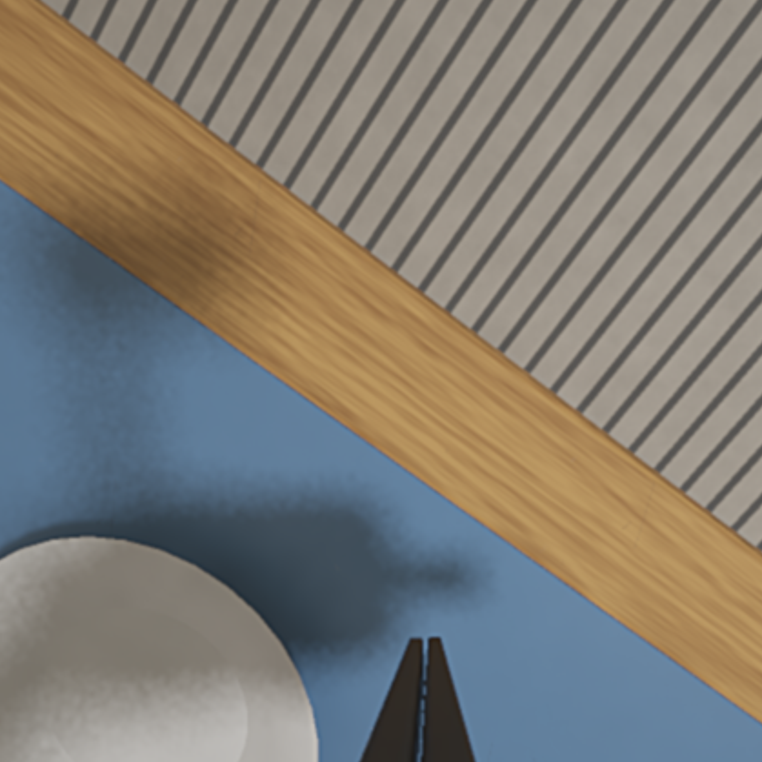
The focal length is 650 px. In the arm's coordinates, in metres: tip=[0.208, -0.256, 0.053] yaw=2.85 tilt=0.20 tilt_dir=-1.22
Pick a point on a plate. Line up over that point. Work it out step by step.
Plate: at (115, 702)
Spot straight below the gripper: (458, 559)
Offset right in the picture ≈ -0.138 m
Offset up in the picture ≈ -0.060 m
Picture right, in the arm's axes = (cos(yaw), sin(yaw)) = (cos(2.85), sin(2.85)) = (-0.958, 0.287)
Picture up, in the arm's axes = (-sin(yaw), cos(yaw)) = (-0.287, -0.958)
Move = offset right × picture right + offset up × picture up = -0.138 × (-0.958, 0.287) + (-0.060) × (-0.287, -0.958) = (0.149, 0.018) m
New position = tip + move = (0.208, -0.256) + (0.149, 0.018) = (0.357, -0.238) m
Length of the move = √(0.149² + 0.018²) = 0.150 m
Already lined up (within 0.02 m)? 0.150 ≥ 0.02, so no
